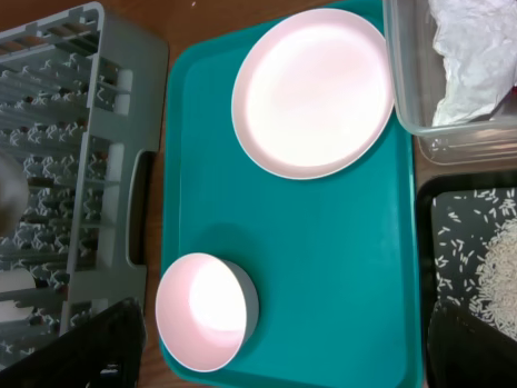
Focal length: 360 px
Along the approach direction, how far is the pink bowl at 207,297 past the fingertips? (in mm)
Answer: 256 mm
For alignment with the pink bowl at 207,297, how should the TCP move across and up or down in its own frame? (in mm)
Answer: Left: 92 mm, down: 221 mm
